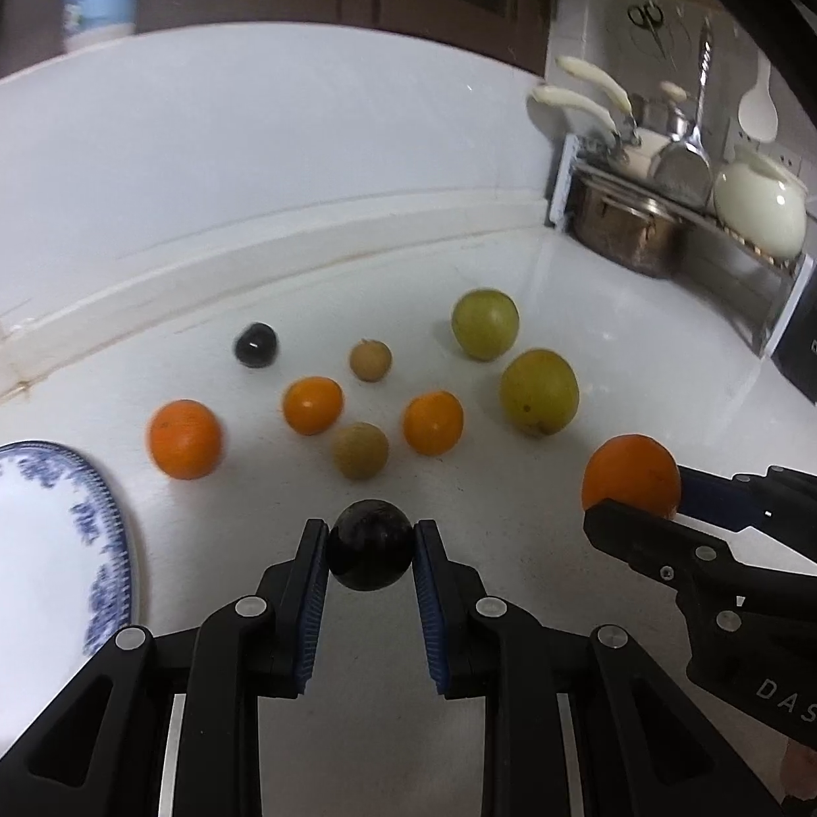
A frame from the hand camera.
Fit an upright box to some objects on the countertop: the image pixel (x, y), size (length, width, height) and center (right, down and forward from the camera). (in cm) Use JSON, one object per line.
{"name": "small brown longan", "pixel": [361, 449], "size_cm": [2.6, 2.0, 2.3], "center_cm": [-2.3, 2.4, 19.7]}

